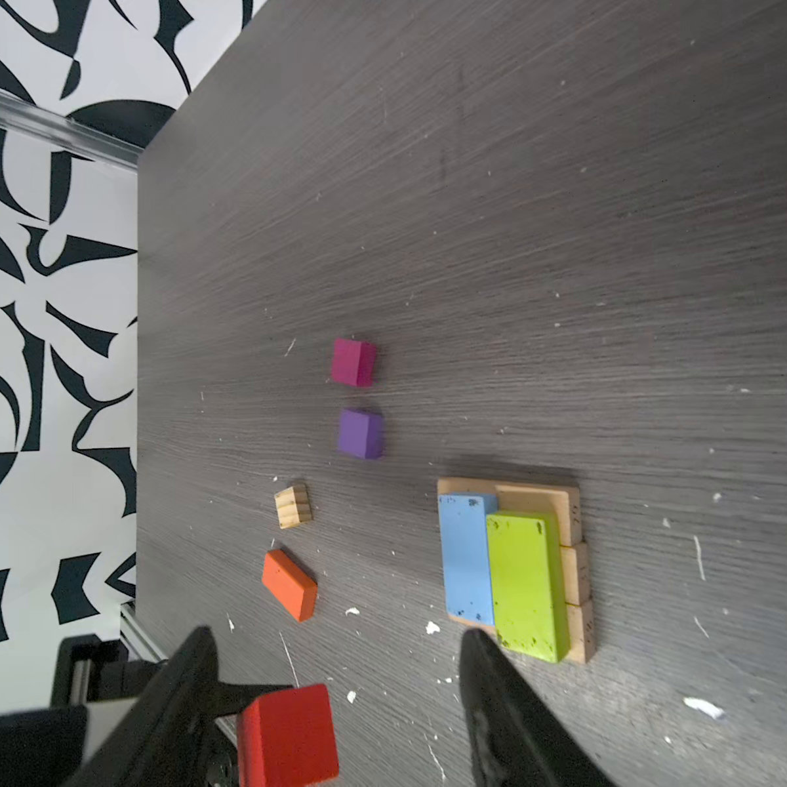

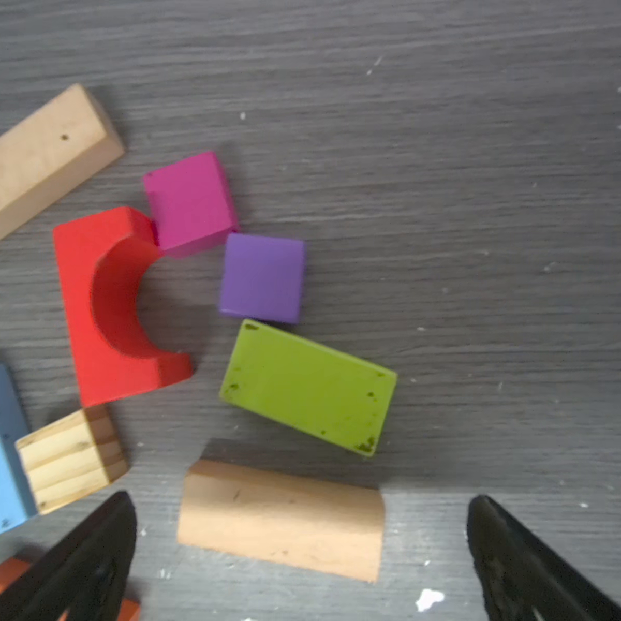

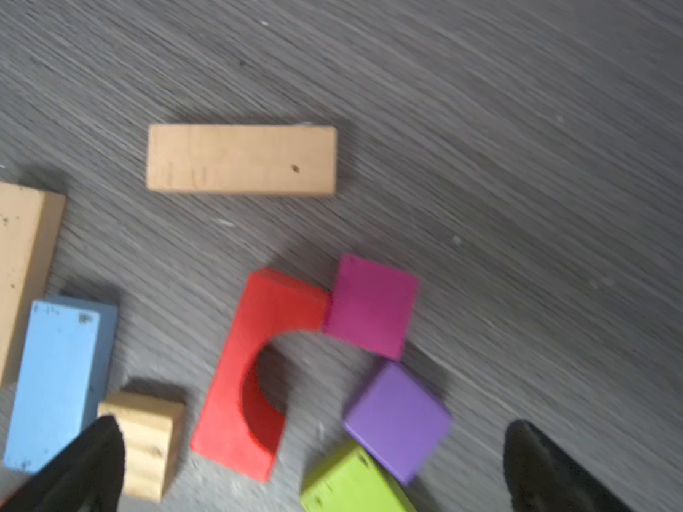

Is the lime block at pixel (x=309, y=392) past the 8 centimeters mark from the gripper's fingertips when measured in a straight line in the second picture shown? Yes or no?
No.

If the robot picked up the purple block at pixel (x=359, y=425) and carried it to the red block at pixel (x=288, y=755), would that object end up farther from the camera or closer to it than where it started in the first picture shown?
closer

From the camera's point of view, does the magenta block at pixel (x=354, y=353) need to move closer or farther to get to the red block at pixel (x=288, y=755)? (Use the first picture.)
closer

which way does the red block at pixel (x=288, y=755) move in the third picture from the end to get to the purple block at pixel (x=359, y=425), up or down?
up

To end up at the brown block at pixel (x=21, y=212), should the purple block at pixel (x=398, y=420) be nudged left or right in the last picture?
left

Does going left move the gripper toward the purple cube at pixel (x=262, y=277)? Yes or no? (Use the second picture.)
Yes.

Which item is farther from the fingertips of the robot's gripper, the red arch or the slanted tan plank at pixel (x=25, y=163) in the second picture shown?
slanted tan plank

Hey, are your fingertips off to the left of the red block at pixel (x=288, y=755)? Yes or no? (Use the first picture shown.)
No.

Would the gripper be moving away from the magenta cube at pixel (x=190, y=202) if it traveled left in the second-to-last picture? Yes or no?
No.

